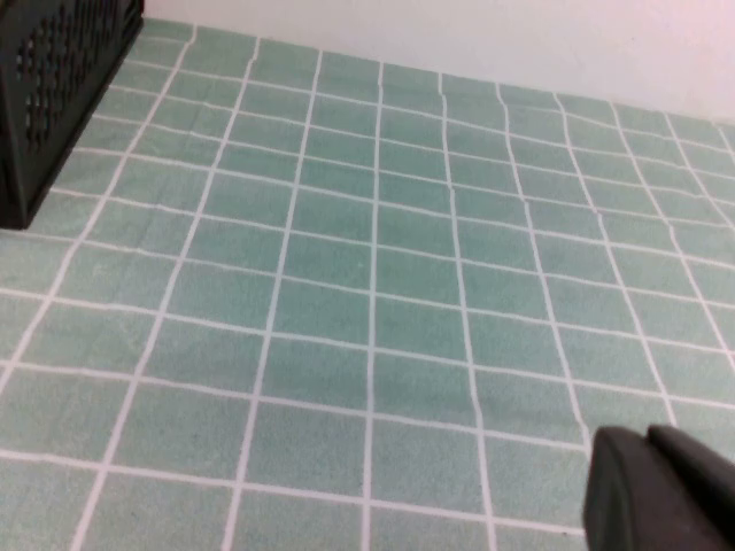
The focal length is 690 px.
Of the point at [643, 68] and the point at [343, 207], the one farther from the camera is the point at [643, 68].
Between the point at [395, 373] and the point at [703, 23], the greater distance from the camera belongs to the point at [703, 23].
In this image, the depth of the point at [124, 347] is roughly 268 mm.
